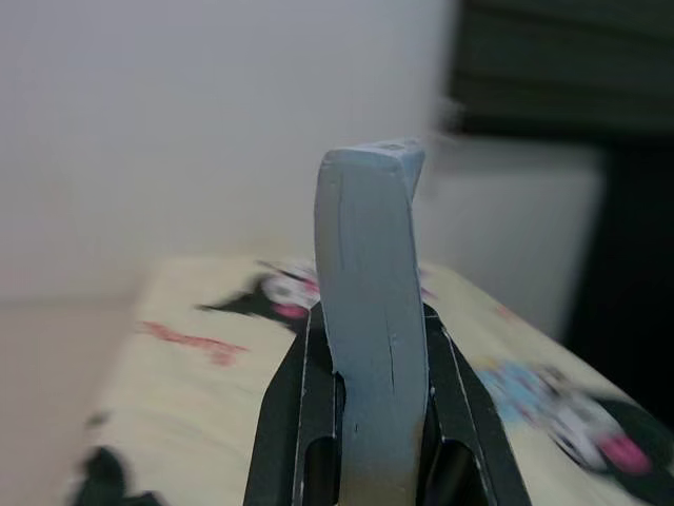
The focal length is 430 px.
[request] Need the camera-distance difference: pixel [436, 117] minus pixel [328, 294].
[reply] 77.2 cm.
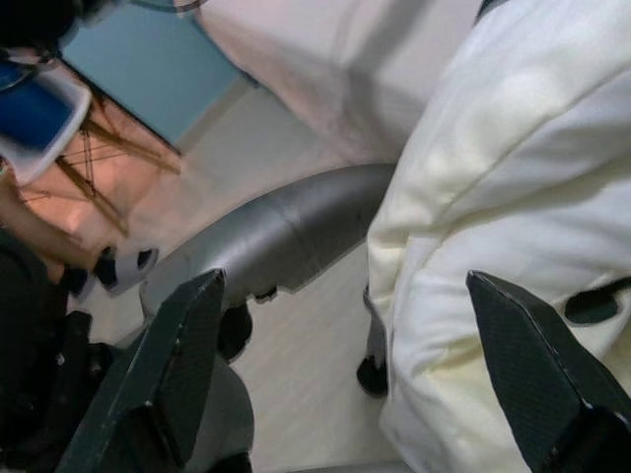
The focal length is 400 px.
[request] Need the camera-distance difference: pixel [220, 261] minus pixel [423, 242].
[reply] 12.9 cm.
